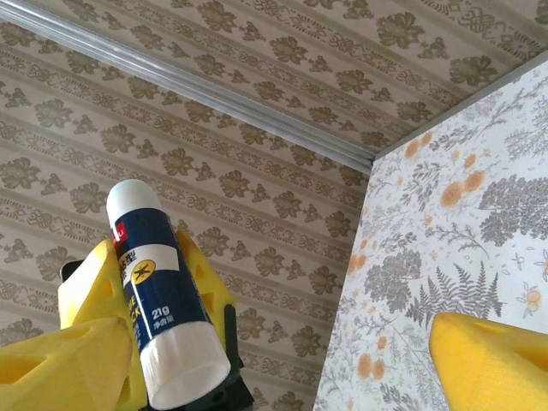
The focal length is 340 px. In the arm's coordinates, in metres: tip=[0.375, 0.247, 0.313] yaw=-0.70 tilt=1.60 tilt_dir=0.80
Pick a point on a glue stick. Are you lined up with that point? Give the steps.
Glue stick: pixel (185, 363)
Going straight down, the gripper lands: right of the picture
Error right in the picture ~ -0.021 m
Error up in the picture ~ -0.002 m
Picture right, in the arm's axes = (cos(yaw), sin(yaw)) = (cos(-0.70), sin(-0.70)) = (0.765, -0.644)
Picture up, in the arm's axes = (-sin(yaw), cos(yaw)) = (0.644, 0.765)
Move = error right * picture right + error up * picture up = -0.021 * (0.765, -0.644) + (-0.002) * (0.644, 0.765) = (-0.017, 0.012) m
Goal = tip + move = (0.375, 0.247) + (-0.017, 0.012) = (0.358, 0.259) m
Distance to move = sqrt((-0.017)**2 + 0.012**2) = 0.021 m
Lined up (within 0.02 m)? 0.021 >= 0.02, so no
